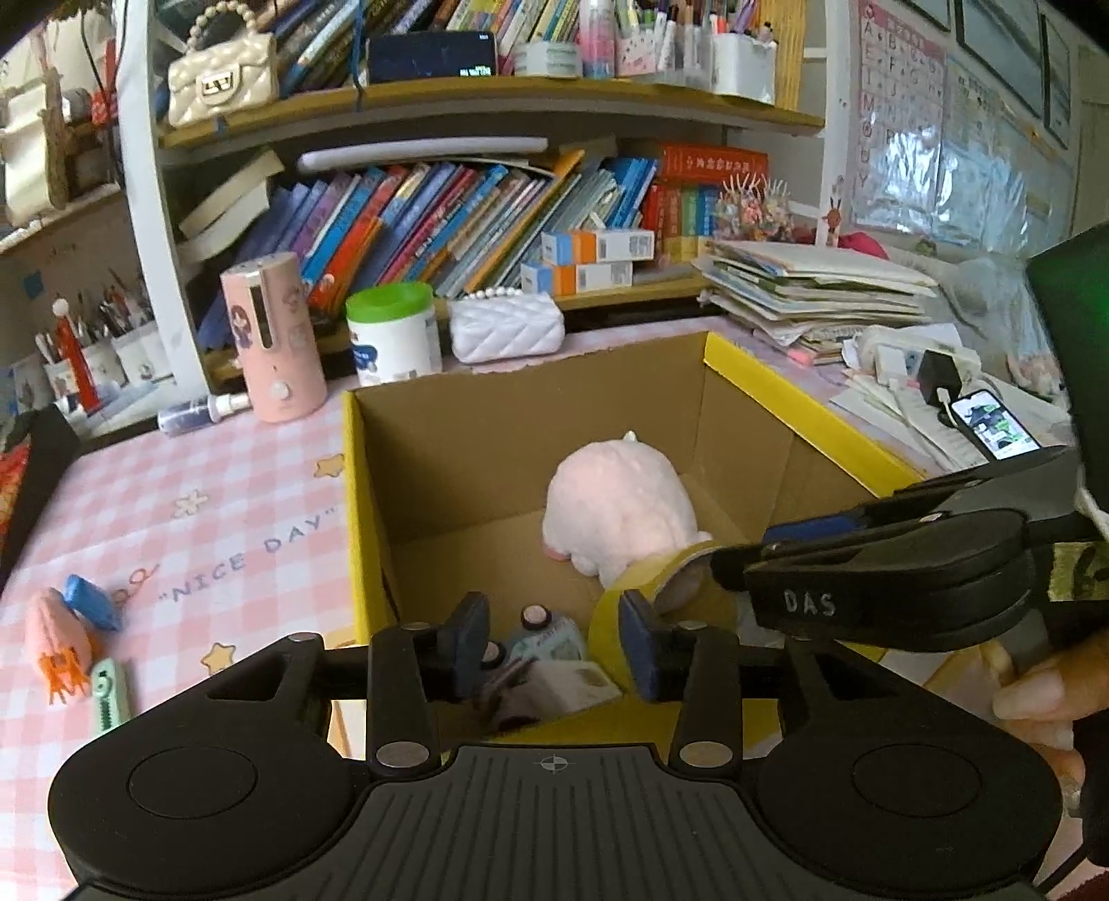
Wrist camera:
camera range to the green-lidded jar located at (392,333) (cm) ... 47.1
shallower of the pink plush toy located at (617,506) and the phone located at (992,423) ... pink plush toy
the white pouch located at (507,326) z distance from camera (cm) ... 54.3
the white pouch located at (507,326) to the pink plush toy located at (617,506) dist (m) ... 0.338
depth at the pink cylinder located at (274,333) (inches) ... 16.9
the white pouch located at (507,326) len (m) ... 0.126
